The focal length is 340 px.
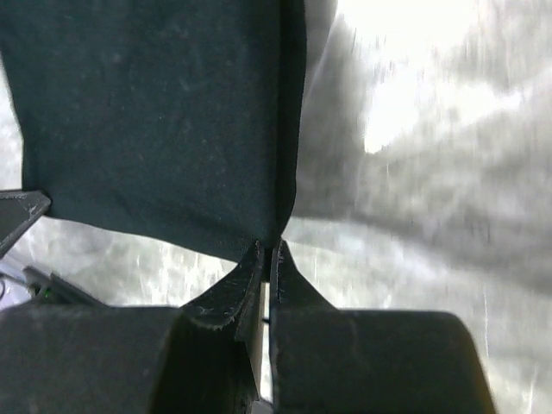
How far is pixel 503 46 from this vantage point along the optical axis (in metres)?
0.108

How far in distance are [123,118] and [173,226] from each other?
7.6 cm

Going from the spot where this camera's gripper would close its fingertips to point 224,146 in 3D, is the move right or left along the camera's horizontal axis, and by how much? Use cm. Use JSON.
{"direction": "left", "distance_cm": 2.5}

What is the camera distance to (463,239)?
0.459 feet

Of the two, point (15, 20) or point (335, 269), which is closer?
point (335, 269)

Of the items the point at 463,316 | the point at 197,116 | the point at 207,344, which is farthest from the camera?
the point at 197,116

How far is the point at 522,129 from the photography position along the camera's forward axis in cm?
11.4

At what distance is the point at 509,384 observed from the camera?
0.155 meters

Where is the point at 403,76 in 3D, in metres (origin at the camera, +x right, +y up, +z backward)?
(0.046, 0.049, -0.128)

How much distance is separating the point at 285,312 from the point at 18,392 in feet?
0.079

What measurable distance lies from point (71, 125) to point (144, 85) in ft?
0.307

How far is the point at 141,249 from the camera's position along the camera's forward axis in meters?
0.300

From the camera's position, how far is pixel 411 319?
33 mm

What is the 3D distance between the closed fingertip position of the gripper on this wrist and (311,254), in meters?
0.047

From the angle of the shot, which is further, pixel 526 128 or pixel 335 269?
pixel 335 269

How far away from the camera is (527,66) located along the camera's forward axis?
0.107 meters

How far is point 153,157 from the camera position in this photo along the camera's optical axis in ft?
0.693

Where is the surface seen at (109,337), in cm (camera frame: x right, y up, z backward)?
(-1.6, -1.2, -3.2)

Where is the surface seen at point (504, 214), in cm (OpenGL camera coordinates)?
(8.5, -0.3, -12.8)

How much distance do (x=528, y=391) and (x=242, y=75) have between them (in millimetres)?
194

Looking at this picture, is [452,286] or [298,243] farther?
[298,243]

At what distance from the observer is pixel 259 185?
17.1cm

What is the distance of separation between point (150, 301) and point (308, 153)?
0.833 feet

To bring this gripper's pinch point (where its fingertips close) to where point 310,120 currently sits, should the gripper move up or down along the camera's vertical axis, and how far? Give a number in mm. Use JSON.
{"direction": "up", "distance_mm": 58}

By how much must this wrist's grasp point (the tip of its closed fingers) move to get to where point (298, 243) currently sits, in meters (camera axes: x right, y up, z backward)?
(0.014, -0.003, -0.043)

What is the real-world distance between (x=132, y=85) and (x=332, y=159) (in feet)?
0.435

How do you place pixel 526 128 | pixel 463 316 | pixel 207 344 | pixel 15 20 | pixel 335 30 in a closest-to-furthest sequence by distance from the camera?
pixel 207 344
pixel 526 128
pixel 335 30
pixel 463 316
pixel 15 20
